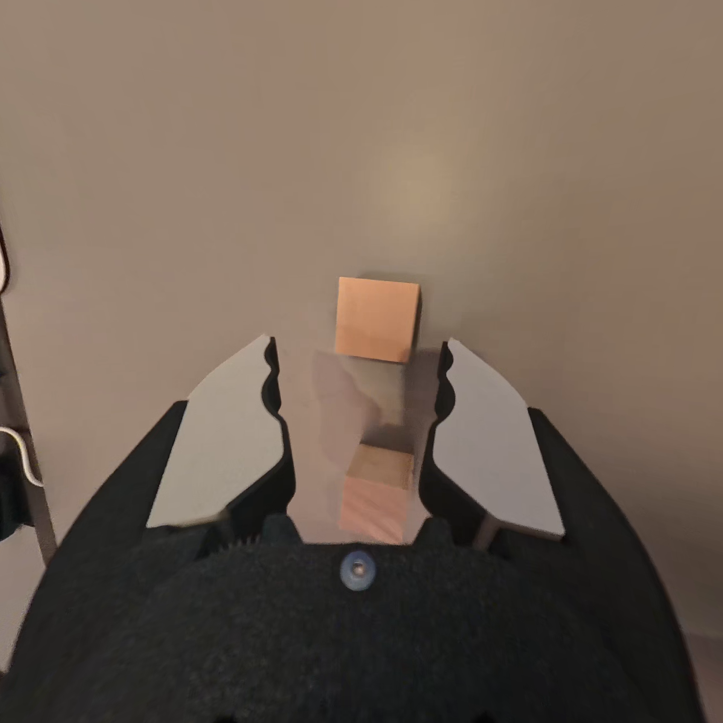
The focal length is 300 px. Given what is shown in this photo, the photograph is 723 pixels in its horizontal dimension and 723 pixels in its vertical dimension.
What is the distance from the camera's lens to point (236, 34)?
0.167m

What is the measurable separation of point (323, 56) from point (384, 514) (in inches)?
9.95

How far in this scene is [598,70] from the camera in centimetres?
14.0

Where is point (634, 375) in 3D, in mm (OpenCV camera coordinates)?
(150, 8, 166)

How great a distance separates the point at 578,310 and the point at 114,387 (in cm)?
33.1

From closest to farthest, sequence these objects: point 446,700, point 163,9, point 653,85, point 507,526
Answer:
point 446,700 < point 507,526 < point 653,85 < point 163,9

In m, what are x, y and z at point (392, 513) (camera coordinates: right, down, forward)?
(0.018, 0.087, 0.174)

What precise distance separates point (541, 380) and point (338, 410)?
127 millimetres

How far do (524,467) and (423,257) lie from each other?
5.27 inches

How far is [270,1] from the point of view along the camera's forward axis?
0.160 metres

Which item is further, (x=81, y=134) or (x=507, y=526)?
(x=81, y=134)

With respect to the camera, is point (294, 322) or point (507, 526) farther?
point (294, 322)

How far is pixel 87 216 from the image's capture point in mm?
213

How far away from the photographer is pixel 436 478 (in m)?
0.070

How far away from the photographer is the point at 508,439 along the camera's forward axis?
78 millimetres

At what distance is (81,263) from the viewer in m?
0.224

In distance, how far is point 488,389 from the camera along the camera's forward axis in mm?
95
